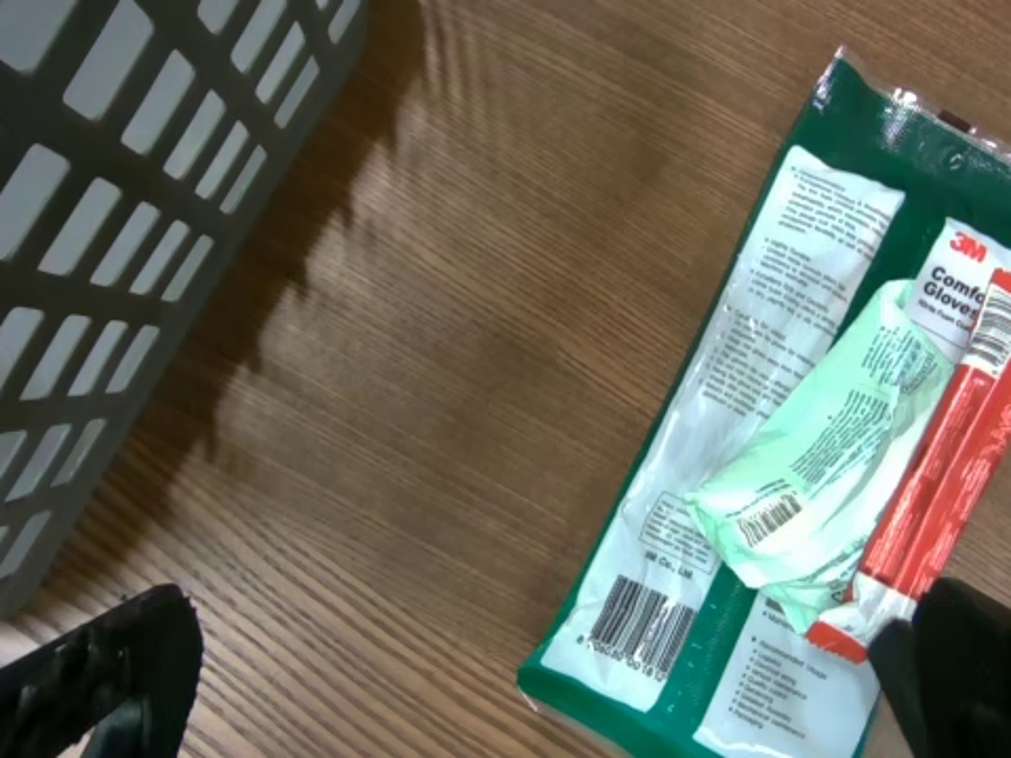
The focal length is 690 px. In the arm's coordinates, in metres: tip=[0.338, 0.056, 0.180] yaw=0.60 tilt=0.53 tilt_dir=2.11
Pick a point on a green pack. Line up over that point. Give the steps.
Green pack: at (670, 664)
Spot straight below the gripper: (540, 495)
Offset right in the image ~ 0.052 m
Offset up in the image ~ -0.064 m
Image right, in the arm's axes = (cos(yaw), sin(yaw)) = (cos(0.60), sin(0.60)) = (0.825, 0.565)
Image up, in the arm's axes = (-sin(yaw), cos(yaw)) = (-0.565, 0.825)
Move = offset right * image right + offset up * image up = 0.052 * (0.825, 0.565) + (-0.064) * (-0.565, 0.825) = (0.079, -0.023) m
New position = tip + move = (0.338, 0.056) + (0.079, -0.023) = (0.417, 0.033) m
Length of the move = sqrt(0.079**2 + (-0.023)**2) = 0.082 m
Already lined up (within 0.02 m)? 0.082 >= 0.02, so no
